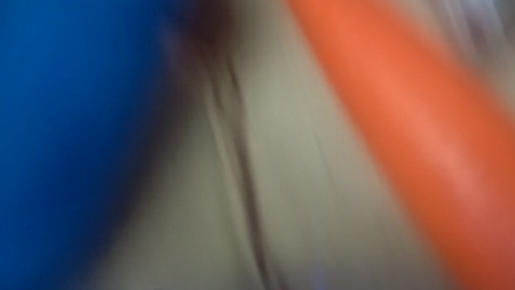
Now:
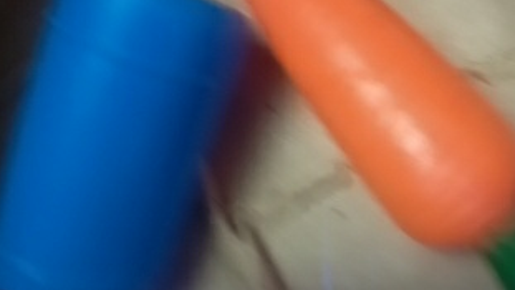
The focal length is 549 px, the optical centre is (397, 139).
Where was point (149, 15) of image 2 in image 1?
moved
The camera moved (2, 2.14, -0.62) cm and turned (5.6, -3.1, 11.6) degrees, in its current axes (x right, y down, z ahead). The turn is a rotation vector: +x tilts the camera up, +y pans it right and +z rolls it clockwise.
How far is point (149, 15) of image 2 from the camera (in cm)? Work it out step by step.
Same point in image 1: it moved, so can't triangulate
Depth ≈ 9.4 cm
